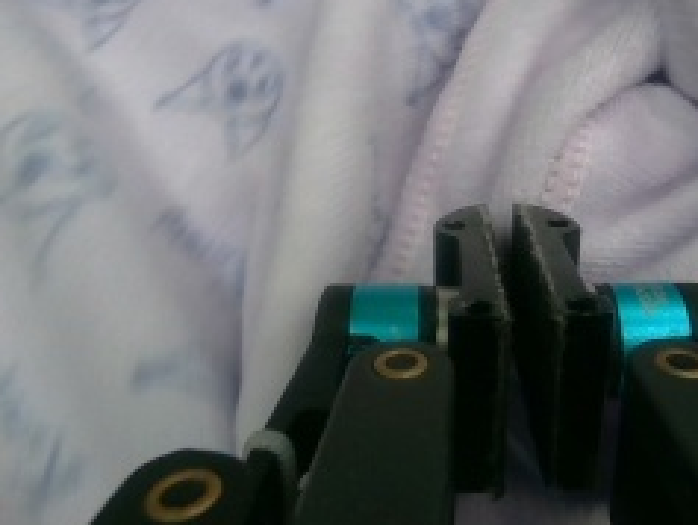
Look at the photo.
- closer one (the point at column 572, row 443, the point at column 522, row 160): point at column 572, row 443
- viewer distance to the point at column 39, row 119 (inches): 6.1
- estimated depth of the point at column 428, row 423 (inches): 2.4
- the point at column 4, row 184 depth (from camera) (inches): 6.1
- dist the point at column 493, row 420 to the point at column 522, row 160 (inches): 2.2
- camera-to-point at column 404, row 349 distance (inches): 2.8
